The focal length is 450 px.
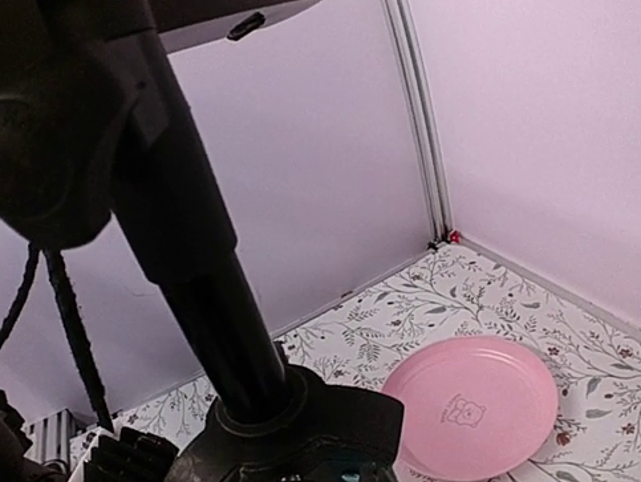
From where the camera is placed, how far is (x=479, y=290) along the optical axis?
2.077 ft

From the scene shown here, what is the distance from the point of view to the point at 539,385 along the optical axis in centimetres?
43.4

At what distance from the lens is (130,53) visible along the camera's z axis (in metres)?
0.06

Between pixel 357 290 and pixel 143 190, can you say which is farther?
pixel 357 290

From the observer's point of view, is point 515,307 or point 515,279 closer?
point 515,307

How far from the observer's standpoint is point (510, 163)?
602 millimetres

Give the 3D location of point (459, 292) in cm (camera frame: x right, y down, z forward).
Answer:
(20.4, 7.5, 63.9)

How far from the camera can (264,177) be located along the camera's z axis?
658 mm

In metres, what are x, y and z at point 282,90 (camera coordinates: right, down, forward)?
(-0.054, -0.216, 0.626)

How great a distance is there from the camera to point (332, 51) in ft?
2.09

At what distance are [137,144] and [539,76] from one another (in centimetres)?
55.0

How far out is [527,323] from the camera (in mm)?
545

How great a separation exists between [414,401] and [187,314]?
450 millimetres

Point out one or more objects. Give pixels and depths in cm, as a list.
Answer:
- pink round plate (470, 408): 45.5 cm

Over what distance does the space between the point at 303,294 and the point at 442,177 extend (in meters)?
0.31

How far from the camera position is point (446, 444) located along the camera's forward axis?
42.7 centimetres

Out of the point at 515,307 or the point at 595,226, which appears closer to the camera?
the point at 595,226

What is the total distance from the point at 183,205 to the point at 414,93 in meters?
0.69
